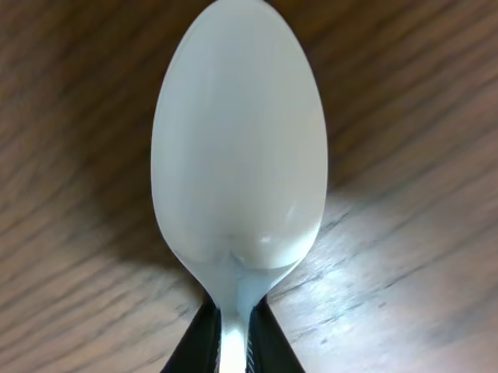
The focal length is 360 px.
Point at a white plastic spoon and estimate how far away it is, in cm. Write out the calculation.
Pixel: (239, 134)
Endpoints: (153, 199), (324, 199)
Size in pixels = 324 - 153 = 171 px
Physical size ≈ 3.6 cm
Distance = focal length * physical size / size in pixels = 360 * 3.6 / 171 = 7.6 cm
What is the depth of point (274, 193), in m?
0.075
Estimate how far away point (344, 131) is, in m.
0.072
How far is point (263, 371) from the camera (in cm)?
6.5
